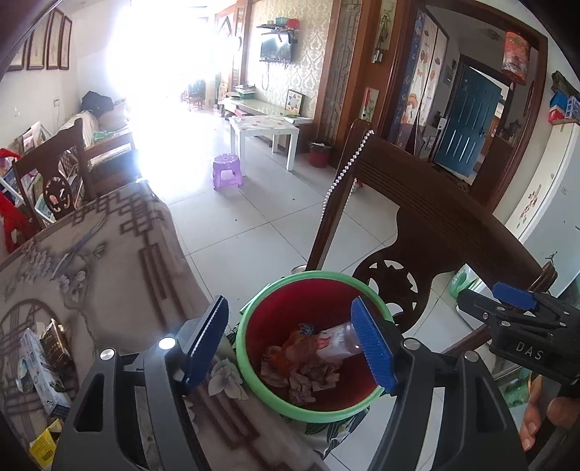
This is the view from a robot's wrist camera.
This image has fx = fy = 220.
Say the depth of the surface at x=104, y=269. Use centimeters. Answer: 29.9
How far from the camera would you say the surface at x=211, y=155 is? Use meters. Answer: 2.218
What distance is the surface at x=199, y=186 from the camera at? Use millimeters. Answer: 1785
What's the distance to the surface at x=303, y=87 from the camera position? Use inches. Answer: 85.4
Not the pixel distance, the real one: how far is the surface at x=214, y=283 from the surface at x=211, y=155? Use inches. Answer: 65.1
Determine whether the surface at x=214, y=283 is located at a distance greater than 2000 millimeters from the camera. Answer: No.
